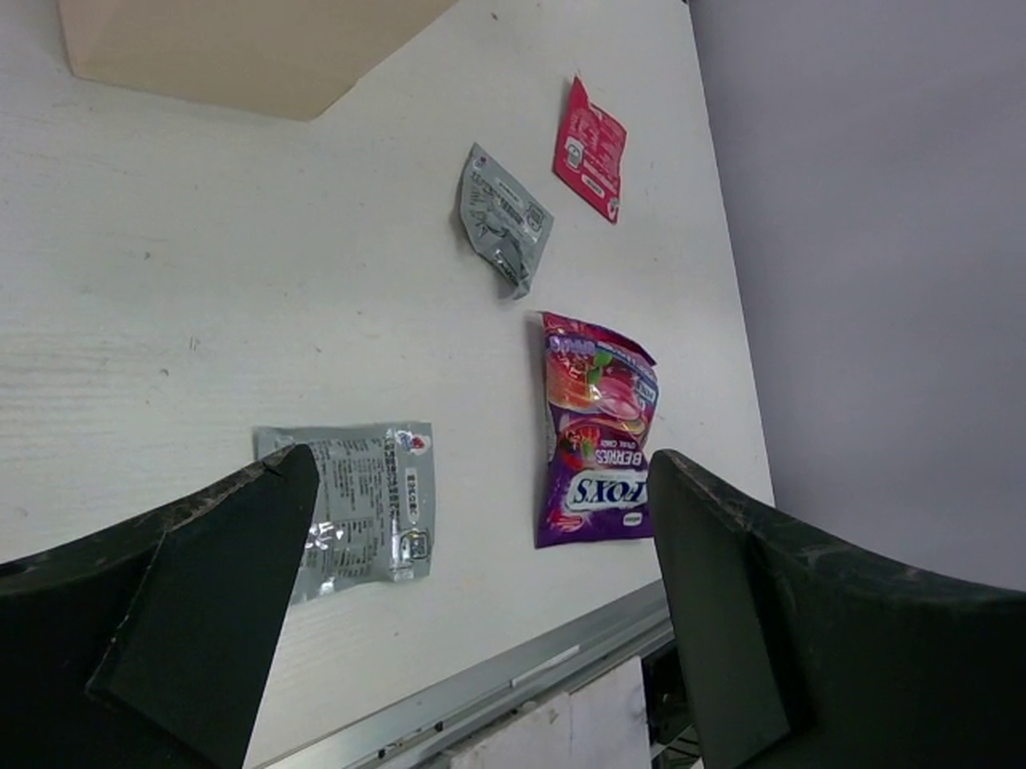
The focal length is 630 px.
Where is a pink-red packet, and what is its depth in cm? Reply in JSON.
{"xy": [593, 140], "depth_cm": 57.7}
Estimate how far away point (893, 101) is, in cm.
70.5
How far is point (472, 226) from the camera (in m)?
0.432
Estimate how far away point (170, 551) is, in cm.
8.7
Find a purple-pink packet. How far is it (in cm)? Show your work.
Pixel: (600, 377)
Endpoints: (593, 541), (601, 328)
Apparent size = √((601 − 593)² + (541 − 328)²) = 213 px
Real size ≈ 16.6 cm
Distance from the camera = focal length × real size / apparent size = 630 × 16.6 / 213 = 49.1 cm
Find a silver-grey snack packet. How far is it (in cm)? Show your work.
Pixel: (372, 524)
Endpoints: (343, 428), (349, 585)
Apparent size = √((349 − 343)² + (585 − 428)²) = 157 px
Real size ≈ 8.5 cm
Distance from the camera = focal length × real size / apparent size = 630 × 8.5 / 157 = 34.1 cm
